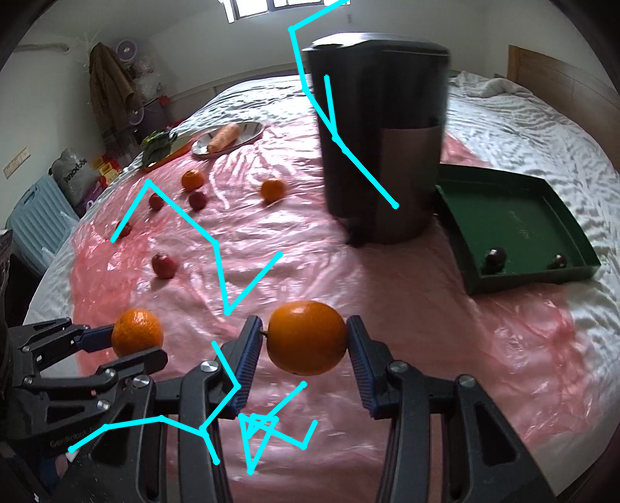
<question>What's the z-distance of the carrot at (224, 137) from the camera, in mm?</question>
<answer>approx. 493 mm</answer>
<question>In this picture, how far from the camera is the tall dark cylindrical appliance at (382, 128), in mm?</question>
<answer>approx. 171 mm</answer>
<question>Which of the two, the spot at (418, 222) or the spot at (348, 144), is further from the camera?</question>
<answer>the spot at (418, 222)</answer>
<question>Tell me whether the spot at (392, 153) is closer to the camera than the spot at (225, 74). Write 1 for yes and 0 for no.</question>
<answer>1</answer>
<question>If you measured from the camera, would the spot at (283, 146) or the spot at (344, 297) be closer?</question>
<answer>the spot at (344, 297)</answer>
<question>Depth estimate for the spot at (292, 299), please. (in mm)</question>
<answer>approx. 217 mm</answer>
